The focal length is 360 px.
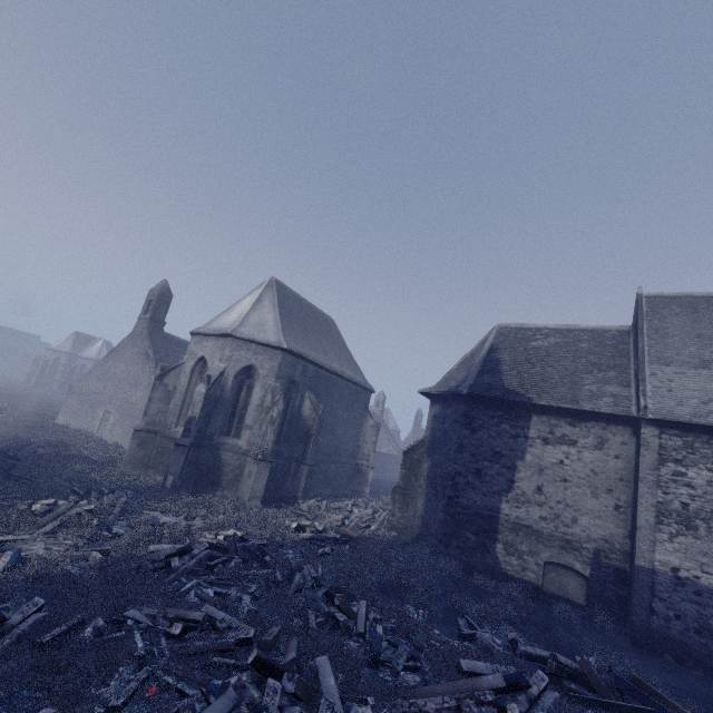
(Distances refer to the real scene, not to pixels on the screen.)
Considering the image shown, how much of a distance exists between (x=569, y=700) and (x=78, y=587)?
965cm

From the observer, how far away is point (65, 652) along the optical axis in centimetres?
506

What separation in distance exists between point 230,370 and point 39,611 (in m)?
11.9

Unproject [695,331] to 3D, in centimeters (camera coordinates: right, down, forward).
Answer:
(1340, -99, 1408)

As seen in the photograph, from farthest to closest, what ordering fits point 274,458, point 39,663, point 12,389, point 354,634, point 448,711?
1. point 12,389
2. point 274,458
3. point 354,634
4. point 448,711
5. point 39,663

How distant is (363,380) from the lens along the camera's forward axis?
84.6 ft

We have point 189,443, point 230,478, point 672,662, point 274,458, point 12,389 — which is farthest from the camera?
point 12,389

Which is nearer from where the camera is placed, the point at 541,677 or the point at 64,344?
the point at 541,677

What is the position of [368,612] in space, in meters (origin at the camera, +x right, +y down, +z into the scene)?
(0.28, 6.09, 8.49)

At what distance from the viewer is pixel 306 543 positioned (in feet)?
41.4

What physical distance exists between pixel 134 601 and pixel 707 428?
53.5ft

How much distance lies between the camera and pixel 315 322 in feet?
77.7

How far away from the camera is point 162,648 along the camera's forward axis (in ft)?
19.2

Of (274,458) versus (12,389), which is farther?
(12,389)

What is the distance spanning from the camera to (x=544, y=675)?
682 cm

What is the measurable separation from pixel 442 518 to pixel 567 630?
5.37 meters

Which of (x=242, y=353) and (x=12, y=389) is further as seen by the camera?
(x=12, y=389)

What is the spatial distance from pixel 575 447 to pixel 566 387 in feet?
7.85

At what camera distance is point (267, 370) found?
1773 centimetres

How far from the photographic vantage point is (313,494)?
21.0 metres

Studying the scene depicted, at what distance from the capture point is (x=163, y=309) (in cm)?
2898

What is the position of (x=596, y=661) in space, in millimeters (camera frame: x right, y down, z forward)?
(5756, 7305, 8547)

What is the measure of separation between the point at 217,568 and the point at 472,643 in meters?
6.41
